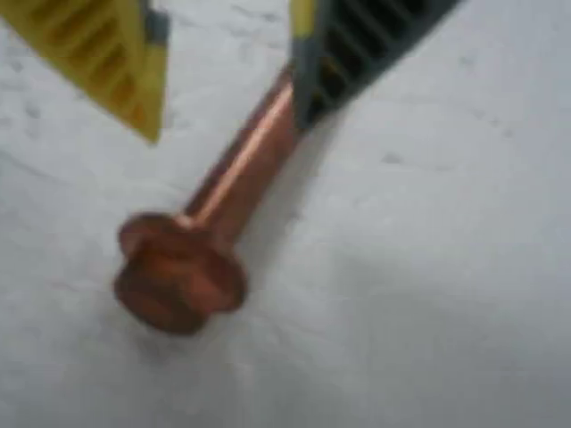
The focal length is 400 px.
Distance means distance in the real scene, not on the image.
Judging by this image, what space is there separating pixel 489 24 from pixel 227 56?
0.074 m

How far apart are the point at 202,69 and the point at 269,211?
5.1 centimetres

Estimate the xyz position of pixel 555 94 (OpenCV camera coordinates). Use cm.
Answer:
(7.8, -3.2, 11.3)

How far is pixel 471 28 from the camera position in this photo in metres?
0.111

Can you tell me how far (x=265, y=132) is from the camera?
0.111m

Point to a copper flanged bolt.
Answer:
(223, 201)

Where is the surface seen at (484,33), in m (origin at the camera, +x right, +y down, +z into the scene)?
(0.056, -0.048, 0.110)

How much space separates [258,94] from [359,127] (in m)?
0.034

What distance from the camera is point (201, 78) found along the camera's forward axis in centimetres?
12.9

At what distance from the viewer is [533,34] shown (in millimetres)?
108

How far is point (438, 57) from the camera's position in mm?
115

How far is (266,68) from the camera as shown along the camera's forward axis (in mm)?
125

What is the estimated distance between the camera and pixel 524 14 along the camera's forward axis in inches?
4.22

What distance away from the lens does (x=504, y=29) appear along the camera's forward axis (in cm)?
10.9
